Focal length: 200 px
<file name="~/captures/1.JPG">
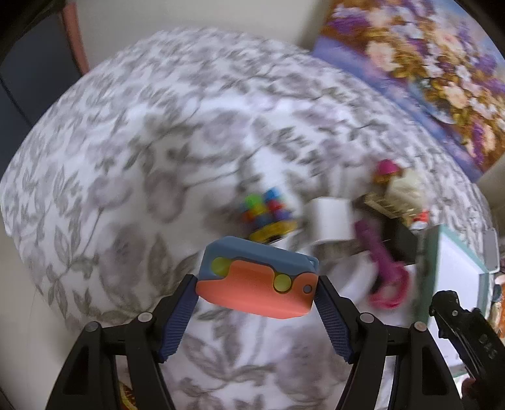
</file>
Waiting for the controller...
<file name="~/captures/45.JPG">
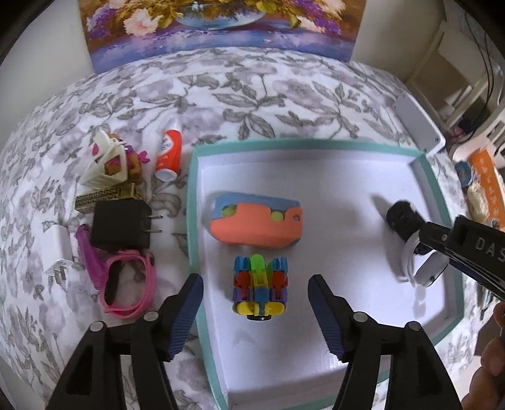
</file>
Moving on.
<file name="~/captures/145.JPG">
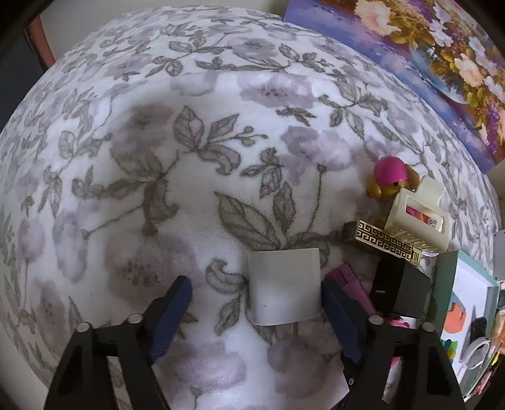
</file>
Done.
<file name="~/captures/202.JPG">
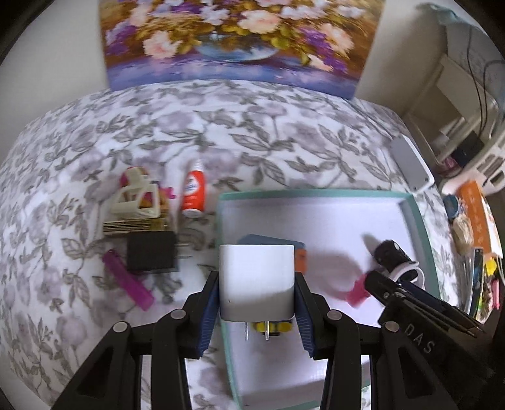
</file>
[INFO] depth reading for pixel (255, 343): 16.2 cm
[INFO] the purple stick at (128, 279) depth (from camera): 16.7 cm
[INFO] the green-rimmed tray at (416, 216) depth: 23.3 cm
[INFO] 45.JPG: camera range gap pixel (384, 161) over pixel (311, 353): 8.4 cm
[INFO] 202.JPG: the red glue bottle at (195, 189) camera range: 21.4 cm
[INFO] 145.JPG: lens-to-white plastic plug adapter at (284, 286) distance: 10.0 cm
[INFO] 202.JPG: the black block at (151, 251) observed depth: 17.0 cm
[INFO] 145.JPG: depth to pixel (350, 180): 15.5 cm
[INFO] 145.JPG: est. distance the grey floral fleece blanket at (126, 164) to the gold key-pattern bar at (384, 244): 20.7 cm
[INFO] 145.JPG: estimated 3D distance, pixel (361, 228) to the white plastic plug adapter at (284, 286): 6.8 cm
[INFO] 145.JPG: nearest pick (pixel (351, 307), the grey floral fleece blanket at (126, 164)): pixel (351, 307)
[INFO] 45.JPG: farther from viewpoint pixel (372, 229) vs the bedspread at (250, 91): the bedspread at (250, 91)
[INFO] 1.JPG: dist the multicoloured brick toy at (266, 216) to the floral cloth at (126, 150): 19.6 cm
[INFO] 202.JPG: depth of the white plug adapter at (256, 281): 9.6 cm
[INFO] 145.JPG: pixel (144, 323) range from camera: 6.3 cm
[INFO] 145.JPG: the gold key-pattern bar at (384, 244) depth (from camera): 12.1 cm
